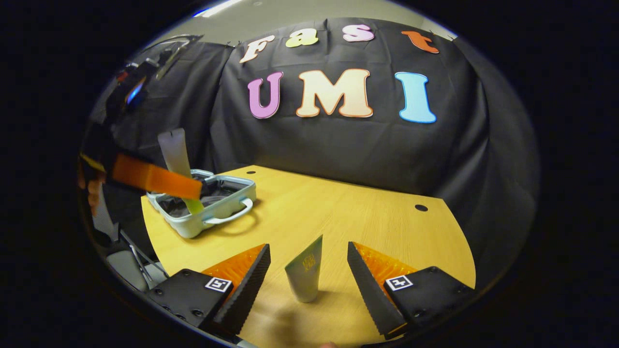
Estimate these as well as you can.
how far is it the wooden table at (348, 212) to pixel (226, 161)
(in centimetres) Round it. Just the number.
99

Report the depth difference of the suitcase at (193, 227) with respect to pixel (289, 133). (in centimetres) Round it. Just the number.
-51

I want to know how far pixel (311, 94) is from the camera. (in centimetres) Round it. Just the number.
68

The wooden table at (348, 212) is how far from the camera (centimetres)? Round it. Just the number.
47

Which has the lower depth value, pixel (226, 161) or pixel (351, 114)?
pixel (351, 114)

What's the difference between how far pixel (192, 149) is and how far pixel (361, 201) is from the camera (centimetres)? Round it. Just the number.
33

